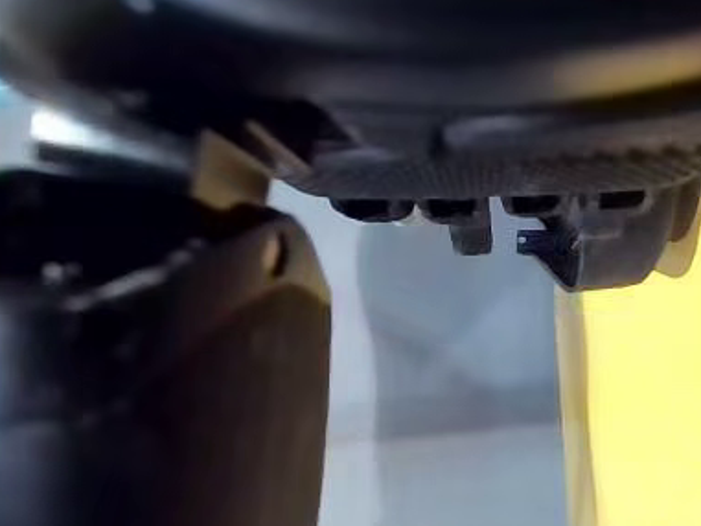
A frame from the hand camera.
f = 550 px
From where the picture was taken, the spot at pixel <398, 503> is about 0.725 metres away.
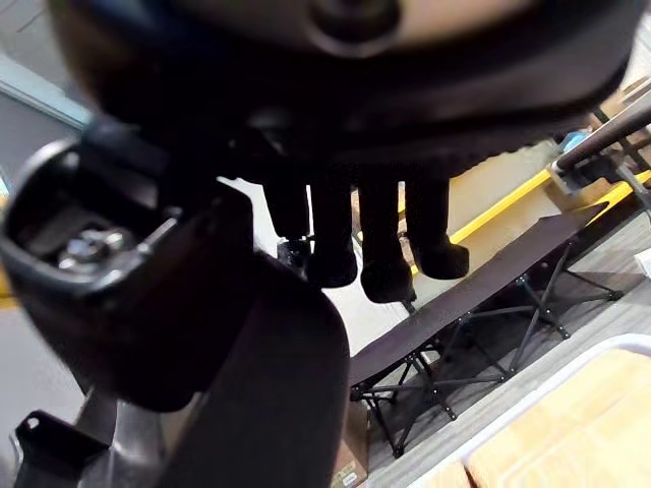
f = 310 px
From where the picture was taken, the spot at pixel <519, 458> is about 0.314 metres away.
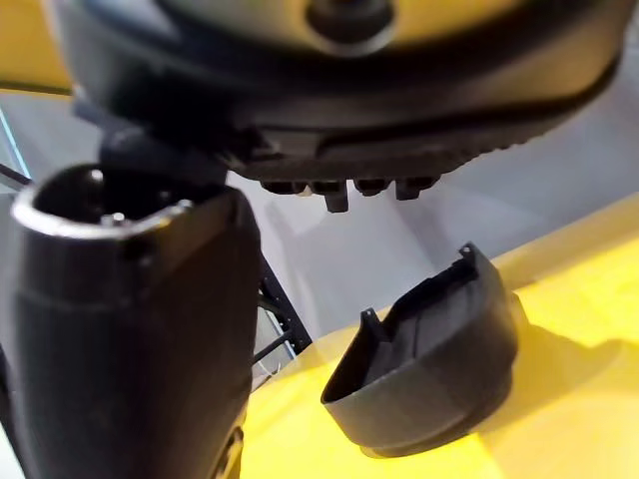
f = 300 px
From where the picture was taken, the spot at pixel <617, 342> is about 0.150 metres away.
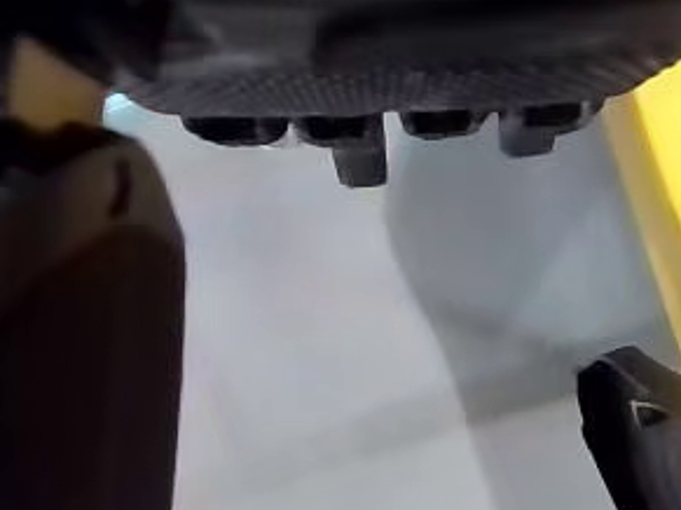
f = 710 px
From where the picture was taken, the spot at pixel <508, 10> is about 0.058 metres away.
